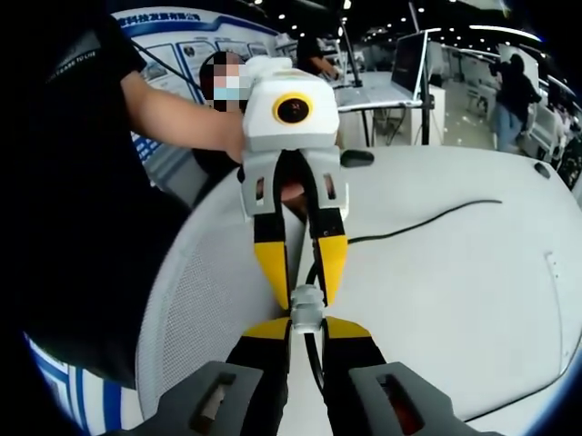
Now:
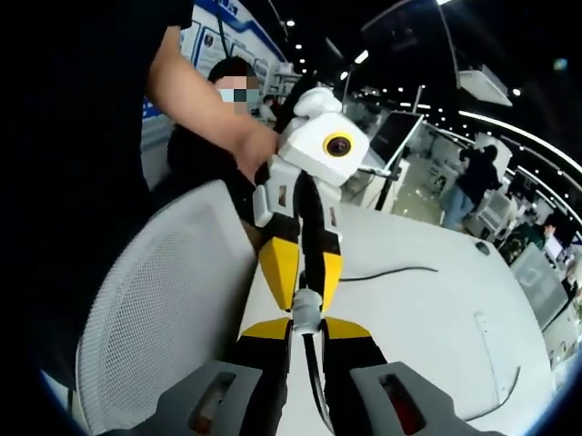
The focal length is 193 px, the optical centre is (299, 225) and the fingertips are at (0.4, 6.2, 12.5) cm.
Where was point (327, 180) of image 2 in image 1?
[315, 145]
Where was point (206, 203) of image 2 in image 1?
[229, 197]
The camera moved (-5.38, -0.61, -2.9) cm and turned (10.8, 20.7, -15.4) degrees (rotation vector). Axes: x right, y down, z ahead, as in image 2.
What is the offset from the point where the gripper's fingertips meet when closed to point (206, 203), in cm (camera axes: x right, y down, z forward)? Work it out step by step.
Same point in image 1: (229, 197)
Lens distortion: too large to triangulate
Depth by eye: about 30.2 cm
Right of the camera: about -15.8 cm
Down from the camera: about -3.7 cm
From the fingertips = (right, down, depth) - fingertips = (-15.8, -3.7, 30.2) - (0.4, 6.2, 12.5) = (-16.2, -9.9, 17.7) cm
Would the fingertips close on that exact spot? no
